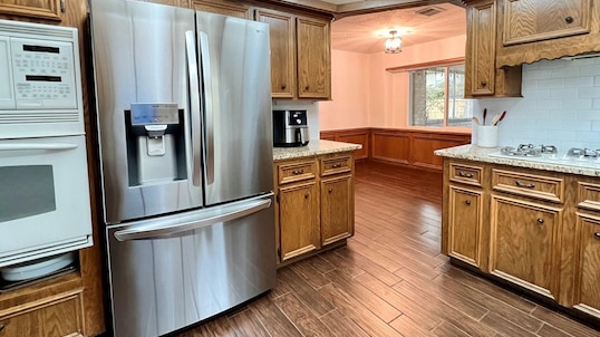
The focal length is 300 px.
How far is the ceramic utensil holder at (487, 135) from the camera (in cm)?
259.4
